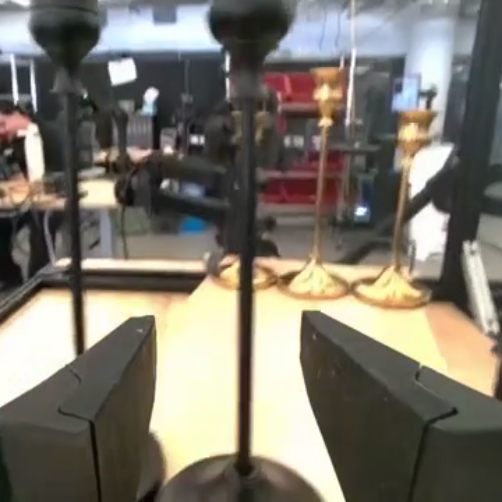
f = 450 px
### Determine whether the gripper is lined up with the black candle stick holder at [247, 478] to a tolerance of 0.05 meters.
No.

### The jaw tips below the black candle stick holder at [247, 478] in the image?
No.

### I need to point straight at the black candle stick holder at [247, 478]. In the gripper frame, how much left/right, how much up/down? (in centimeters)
Right: 1.1 centimeters; down: 7.8 centimeters.

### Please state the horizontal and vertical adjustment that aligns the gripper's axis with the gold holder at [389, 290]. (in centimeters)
Right: 16.7 centimeters; down: 11.2 centimeters.

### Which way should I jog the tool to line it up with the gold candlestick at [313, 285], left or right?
Right.

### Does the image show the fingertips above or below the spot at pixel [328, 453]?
Above.

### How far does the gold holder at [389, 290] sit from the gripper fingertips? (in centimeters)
33.8 centimeters.

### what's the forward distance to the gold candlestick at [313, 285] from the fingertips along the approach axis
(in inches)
11.6 inches.

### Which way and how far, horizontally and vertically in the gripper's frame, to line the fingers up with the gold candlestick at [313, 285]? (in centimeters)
Right: 10.4 centimeters; down: 11.6 centimeters.

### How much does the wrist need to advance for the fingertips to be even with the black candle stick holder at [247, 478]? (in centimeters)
3.1 centimeters.

